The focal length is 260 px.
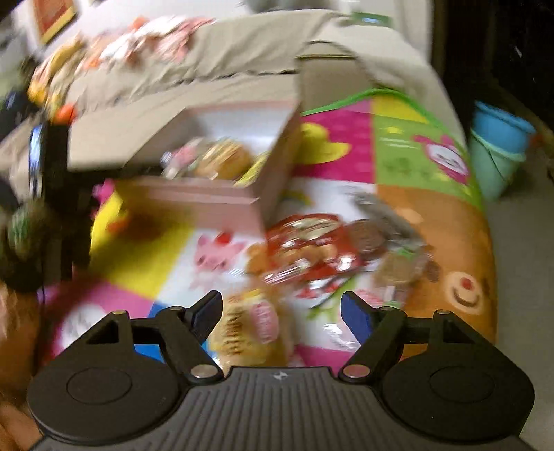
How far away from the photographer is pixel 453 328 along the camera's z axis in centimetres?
7.1

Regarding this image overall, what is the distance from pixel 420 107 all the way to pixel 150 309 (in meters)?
0.503

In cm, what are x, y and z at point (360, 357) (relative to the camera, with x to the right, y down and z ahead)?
(2.1, 3.3, 6.2)

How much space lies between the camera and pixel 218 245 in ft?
0.860

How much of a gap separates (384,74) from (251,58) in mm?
775

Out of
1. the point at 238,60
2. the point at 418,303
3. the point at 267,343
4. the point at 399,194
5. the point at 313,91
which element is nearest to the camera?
the point at 267,343

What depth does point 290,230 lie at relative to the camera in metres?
0.242

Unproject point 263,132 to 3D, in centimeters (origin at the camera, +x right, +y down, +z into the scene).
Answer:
(-2.9, -15.9, 38.7)

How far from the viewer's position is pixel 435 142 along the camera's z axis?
1.143ft

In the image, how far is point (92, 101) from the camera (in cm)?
118.6

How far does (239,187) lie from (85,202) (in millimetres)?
187

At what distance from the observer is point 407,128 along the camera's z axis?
378 millimetres

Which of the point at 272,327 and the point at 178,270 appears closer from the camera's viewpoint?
the point at 272,327

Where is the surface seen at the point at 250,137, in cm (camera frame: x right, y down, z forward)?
(-5.0, -15.4, 39.6)

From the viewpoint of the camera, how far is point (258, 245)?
0.256 metres

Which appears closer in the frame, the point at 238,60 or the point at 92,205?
the point at 92,205

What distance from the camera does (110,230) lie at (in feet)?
0.978

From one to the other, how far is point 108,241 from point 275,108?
0.979 feet

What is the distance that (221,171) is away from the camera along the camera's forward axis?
0.975 feet

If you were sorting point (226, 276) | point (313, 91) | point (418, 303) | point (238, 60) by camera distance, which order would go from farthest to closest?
1. point (238, 60)
2. point (313, 91)
3. point (226, 276)
4. point (418, 303)

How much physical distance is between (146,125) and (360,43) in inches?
27.44

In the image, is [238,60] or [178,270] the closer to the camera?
[178,270]

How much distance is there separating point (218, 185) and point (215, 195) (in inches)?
0.56
